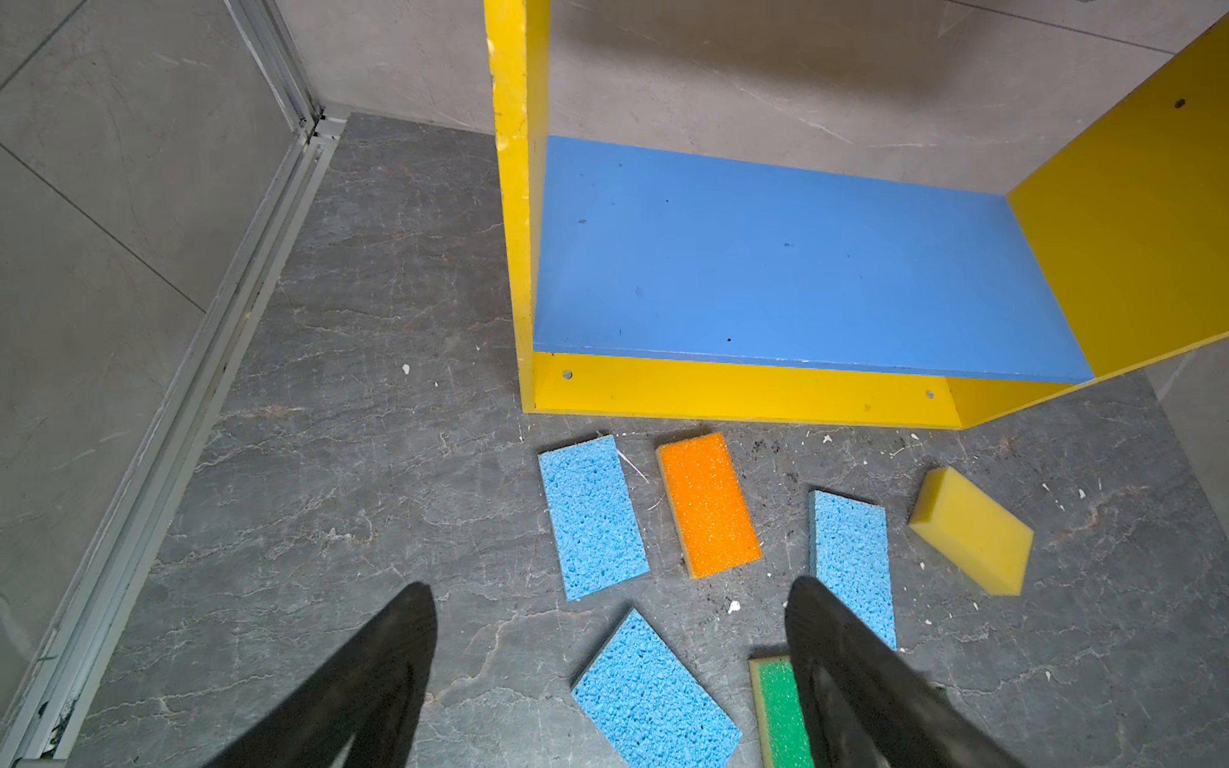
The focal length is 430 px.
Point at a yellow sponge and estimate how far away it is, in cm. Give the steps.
Pixel: (962, 521)
Endpoints: (952, 561), (997, 503)
Apparent span = sqrt((997 - 952)^2 + (561 - 503)^2) = 73 px
Physical span: about 7.4 cm
Depth = focal length * physical span / apparent span = 430 * 7.4 / 73 = 43.6 cm
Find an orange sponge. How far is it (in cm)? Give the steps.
Pixel: (698, 468)
Endpoints: (673, 514), (741, 492)
Apparent span = sqrt((741 - 673)^2 + (514 - 492)^2) = 71 px
Physical span: about 7.0 cm
Depth = focal length * physical span / apparent span = 430 * 7.0 / 71 = 42.4 cm
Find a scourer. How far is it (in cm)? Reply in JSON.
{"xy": [778, 710], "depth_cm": 34.6}
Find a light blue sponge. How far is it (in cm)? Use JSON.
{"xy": [847, 523], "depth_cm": 42.3}
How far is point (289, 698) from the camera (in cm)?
6.3
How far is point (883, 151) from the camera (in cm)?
60.4
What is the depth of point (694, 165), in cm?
40.3
